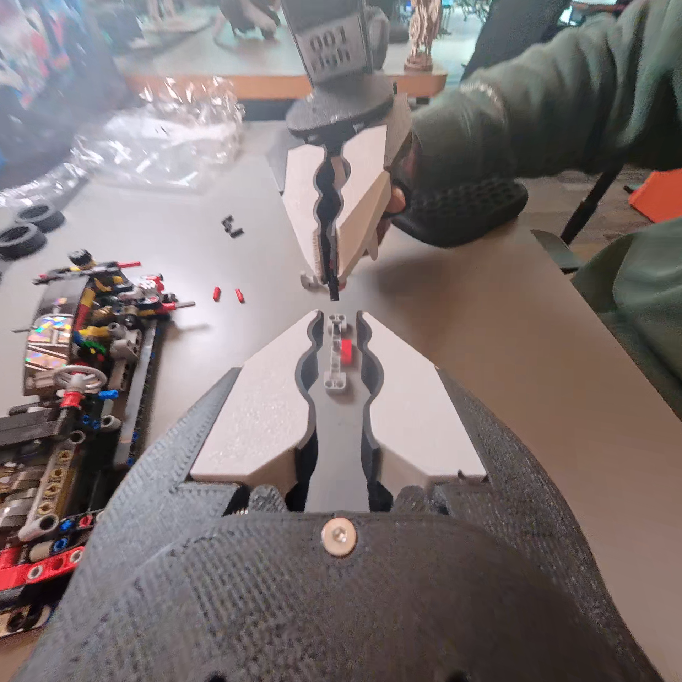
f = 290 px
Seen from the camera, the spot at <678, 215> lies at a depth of 151.4 centimeters.
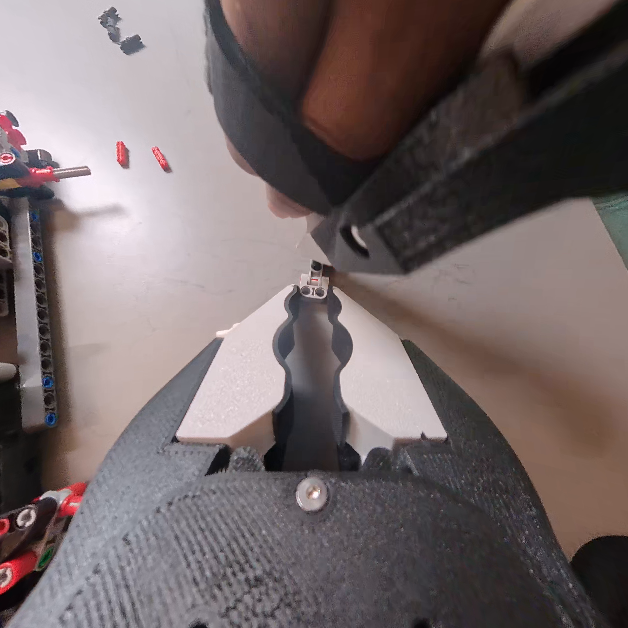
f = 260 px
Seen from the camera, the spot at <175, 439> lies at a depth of 6.3 centimeters.
